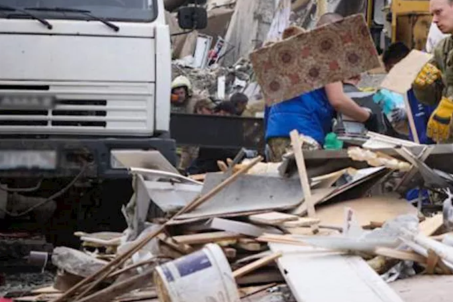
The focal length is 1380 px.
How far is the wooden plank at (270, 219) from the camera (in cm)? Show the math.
Opposite edges: (247, 217), (299, 217)
True size ≈ 26.3 cm
Size in pixels = 299 - 247 = 52 px
Distance from the camera = focal length × true size / size in pixels = 1380 × 26.3 / 52 = 698.0 cm
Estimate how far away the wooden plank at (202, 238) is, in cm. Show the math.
Opposite edges: (174, 241), (239, 235)
True size ≈ 31.6 cm
Size in pixels = √((239 - 174)² + (241 - 235)²) = 65 px
Distance from the camera = focal length × true size / size in pixels = 1380 × 31.6 / 65 = 670.9 cm
